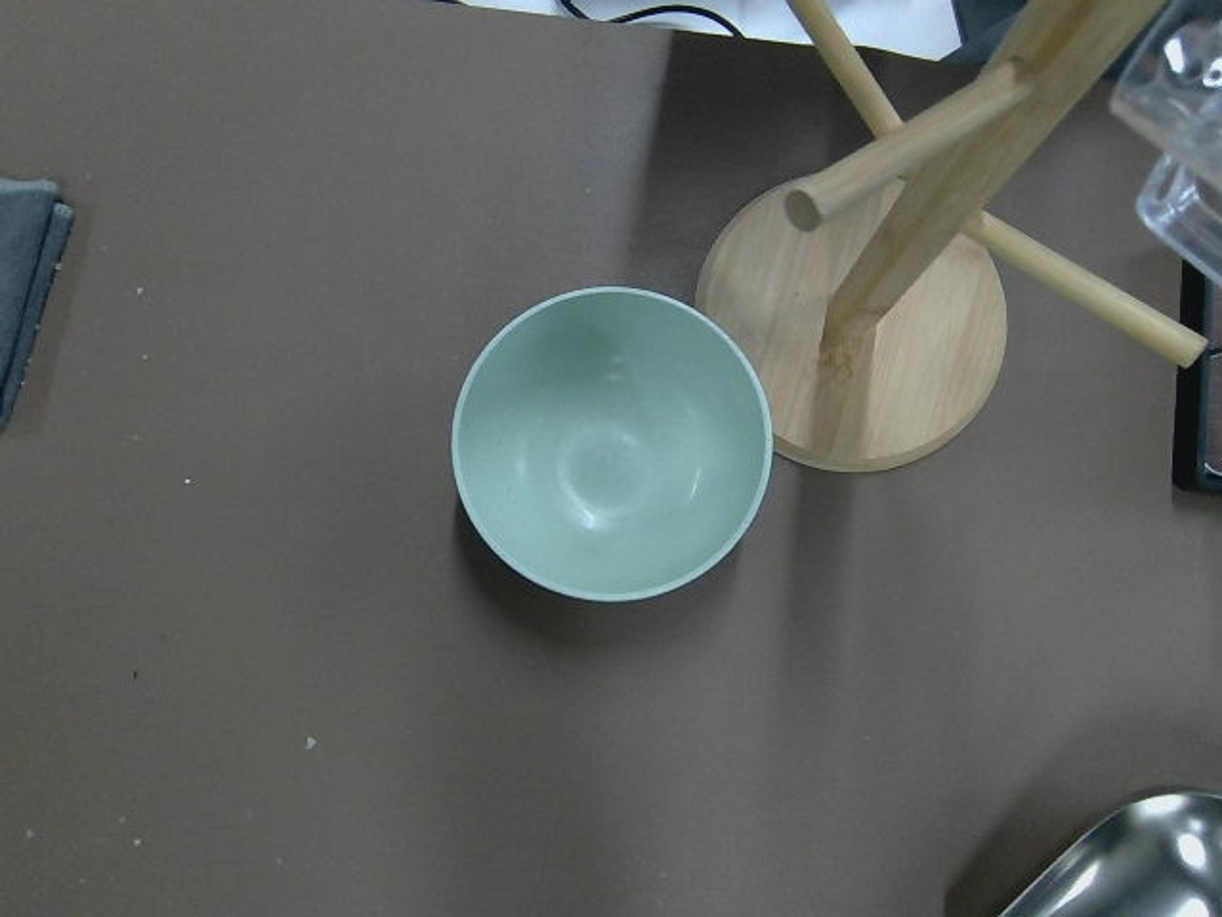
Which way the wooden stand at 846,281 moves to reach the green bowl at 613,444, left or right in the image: left.
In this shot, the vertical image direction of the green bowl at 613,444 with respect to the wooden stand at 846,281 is down.
